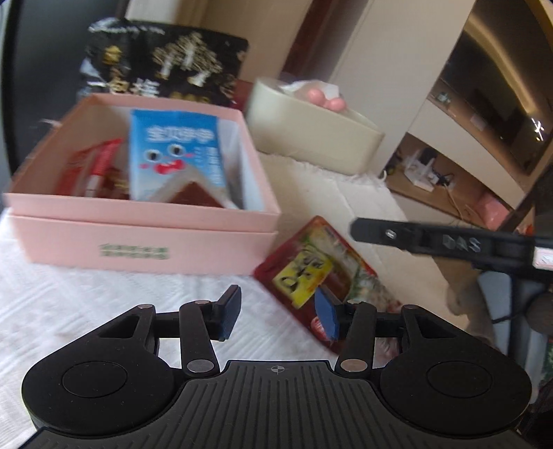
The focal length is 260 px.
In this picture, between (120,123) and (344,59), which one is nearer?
(120,123)

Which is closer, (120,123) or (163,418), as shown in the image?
(163,418)

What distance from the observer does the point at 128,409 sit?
4.1 cm

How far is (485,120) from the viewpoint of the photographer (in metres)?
1.18

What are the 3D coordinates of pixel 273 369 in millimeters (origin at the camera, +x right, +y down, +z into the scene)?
(-1, 38, 62)

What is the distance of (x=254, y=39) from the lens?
63.4 cm

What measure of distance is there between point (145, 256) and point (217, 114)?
205 millimetres

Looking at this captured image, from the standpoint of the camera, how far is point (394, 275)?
0.29 metres

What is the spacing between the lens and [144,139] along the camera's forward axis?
0.655 feet

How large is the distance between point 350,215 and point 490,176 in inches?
66.75

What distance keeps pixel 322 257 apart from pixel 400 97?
101.0cm

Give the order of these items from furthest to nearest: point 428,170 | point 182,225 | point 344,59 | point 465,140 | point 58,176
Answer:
point 428,170, point 465,140, point 344,59, point 58,176, point 182,225

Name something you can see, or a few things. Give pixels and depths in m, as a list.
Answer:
- black snack bag (161, 64): 0.282 m
- blue snack pack (175, 154): 0.211 m
- cream tub (311, 130): 0.371 m
- pink box (144, 241): 0.155 m

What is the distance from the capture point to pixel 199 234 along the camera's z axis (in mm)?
165

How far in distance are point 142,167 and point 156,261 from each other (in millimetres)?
80

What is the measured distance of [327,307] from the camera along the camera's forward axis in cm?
11.5

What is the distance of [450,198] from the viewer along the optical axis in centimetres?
165.3

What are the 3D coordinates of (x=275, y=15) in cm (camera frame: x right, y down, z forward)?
(-0.2, -62.4, 59.3)
